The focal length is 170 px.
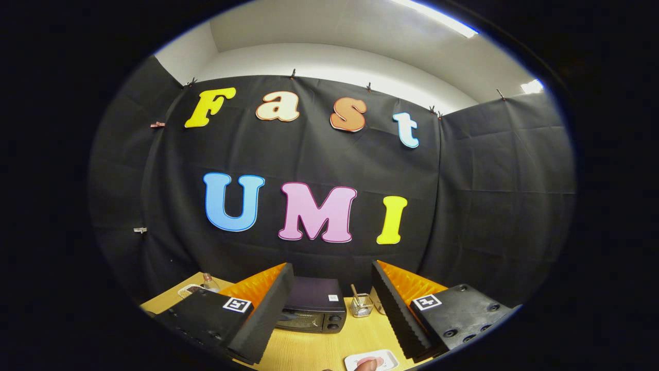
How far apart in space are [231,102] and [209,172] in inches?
17.69

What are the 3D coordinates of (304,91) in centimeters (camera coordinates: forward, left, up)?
(72.4, 15.7, 58.7)

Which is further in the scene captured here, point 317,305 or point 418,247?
point 418,247

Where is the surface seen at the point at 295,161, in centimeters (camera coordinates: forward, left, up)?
(70.4, 17.0, 13.4)

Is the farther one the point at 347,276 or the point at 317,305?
the point at 347,276

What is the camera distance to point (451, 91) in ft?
3.443

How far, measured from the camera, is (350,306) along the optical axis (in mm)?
569

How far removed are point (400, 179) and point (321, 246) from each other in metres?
0.541

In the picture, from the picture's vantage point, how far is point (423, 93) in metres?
0.945

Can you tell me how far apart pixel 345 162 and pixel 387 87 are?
0.720 meters

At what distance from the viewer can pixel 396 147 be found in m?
0.812

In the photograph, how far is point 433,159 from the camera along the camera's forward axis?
872 millimetres

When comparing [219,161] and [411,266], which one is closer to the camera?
[219,161]

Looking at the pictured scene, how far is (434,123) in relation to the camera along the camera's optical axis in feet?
2.943

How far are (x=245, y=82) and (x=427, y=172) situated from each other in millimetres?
1232

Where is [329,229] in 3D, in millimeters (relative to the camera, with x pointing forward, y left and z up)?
(714, 20, -206)

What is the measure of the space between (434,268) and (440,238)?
0.230 metres

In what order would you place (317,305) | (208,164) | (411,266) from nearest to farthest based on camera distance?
(317,305) < (208,164) < (411,266)

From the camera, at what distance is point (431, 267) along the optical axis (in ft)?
2.591

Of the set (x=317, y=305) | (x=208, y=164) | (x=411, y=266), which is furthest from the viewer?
(x=411, y=266)

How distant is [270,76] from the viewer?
2.250 feet

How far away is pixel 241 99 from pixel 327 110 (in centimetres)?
47.8

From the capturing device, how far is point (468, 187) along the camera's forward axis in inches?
28.75
